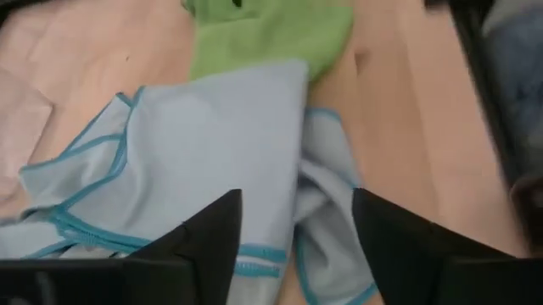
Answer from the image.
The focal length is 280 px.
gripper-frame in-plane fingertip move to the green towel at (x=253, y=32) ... left: 3.1cm and up: 7.7cm
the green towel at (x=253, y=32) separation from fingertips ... 21.1cm
